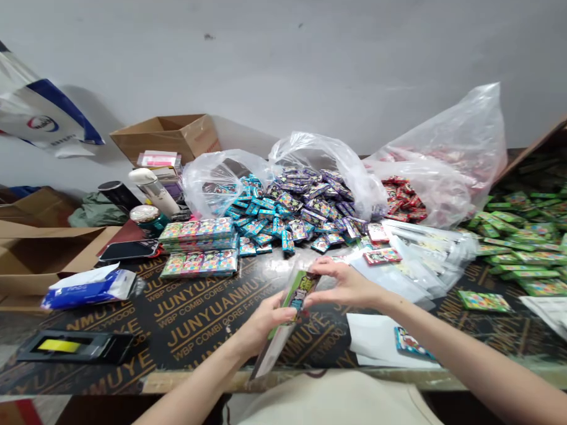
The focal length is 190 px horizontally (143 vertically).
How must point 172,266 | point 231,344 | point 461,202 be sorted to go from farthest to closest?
1. point 461,202
2. point 172,266
3. point 231,344

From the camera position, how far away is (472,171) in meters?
0.665

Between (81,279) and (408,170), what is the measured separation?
92.8cm

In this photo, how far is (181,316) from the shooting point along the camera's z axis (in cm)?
42.7

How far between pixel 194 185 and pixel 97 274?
37.3 cm

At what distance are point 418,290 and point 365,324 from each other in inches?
6.92

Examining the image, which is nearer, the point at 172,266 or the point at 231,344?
the point at 231,344

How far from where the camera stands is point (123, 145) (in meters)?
0.709

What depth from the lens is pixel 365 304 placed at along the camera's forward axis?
261mm

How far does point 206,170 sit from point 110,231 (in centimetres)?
74.2

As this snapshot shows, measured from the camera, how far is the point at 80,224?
121.8 centimetres

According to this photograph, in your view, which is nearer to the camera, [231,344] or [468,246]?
[231,344]

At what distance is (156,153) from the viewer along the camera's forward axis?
73.7 cm

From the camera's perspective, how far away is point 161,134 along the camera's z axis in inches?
26.87

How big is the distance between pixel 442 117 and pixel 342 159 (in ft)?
1.311

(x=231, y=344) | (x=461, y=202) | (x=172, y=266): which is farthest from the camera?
(x=461, y=202)

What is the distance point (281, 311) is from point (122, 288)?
458 mm

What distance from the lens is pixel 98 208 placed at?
48.02 inches

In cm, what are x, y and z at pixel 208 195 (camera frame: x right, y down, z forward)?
(-23.0, -7.0, 58.8)

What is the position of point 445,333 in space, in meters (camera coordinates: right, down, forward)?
(0.195, 0.194, 0.239)

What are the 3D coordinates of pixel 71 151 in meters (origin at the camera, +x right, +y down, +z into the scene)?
(-1.230, -0.469, 1.084)

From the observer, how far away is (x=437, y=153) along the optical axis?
752 mm
